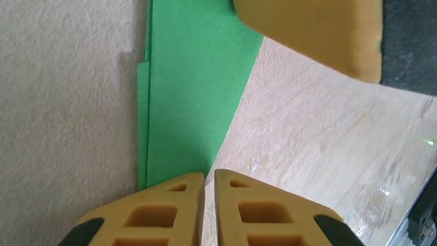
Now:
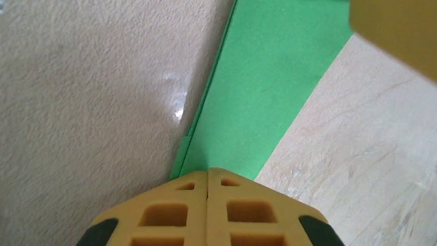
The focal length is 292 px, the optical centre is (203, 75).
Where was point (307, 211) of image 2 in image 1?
on the gripper
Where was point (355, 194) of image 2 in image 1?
[331, 164]
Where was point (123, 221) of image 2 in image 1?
on the gripper
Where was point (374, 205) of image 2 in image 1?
[355, 168]
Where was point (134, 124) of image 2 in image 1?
[10, 180]
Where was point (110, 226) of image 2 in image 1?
on the gripper
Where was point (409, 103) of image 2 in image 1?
hidden
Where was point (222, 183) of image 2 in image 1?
on the gripper
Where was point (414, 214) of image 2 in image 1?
[400, 161]
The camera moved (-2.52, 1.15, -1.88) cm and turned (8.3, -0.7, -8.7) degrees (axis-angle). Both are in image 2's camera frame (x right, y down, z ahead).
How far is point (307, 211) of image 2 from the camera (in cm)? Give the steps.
Match in image 1: it moves with the camera, so can't triangulate
Depth by eye ≈ 6.5 cm
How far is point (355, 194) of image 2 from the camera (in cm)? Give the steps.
Match in image 1: (331, 164)
Lens distortion: small
Without the rotation = (331, 164) rotated by (-8.3, 0.7, 8.7) degrees = (324, 234)
Shift in y = 234 − 194 = 40 px
Pixels from centre = 234 − 75 = 159 px
Depth = (focal length × move down − pixels from centre × move ahead) / shift = (292 × 1.15 − 159 × (-1.88)) / 40 = (335.8 − (-298.92)) / 40 = 634.72 / 40 = 15.9 cm
